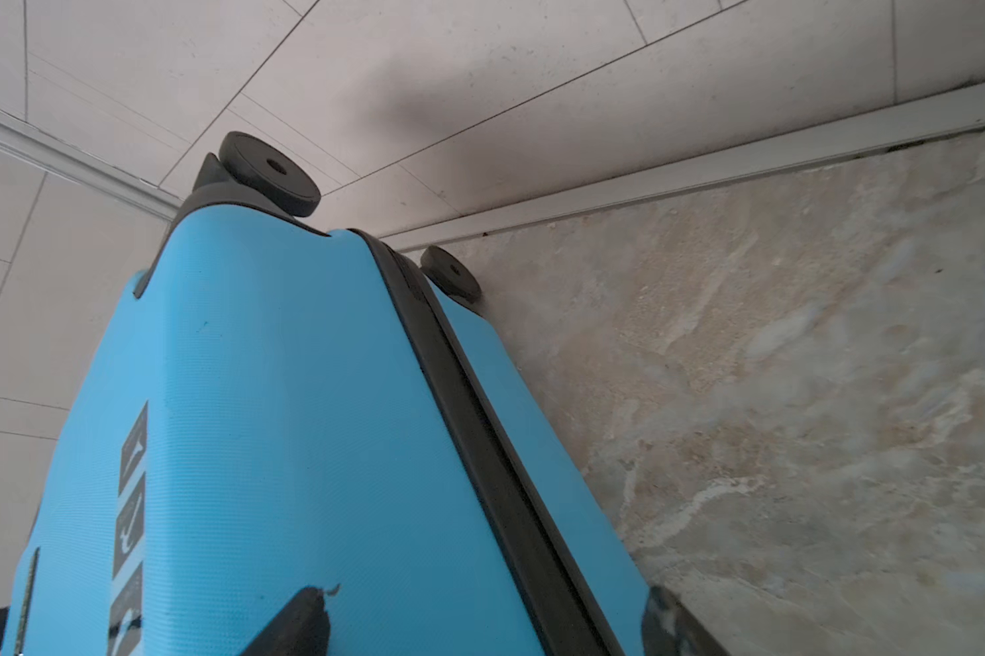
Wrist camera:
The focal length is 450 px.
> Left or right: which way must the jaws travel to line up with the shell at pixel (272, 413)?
left
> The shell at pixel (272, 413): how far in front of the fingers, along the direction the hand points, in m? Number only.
0.052
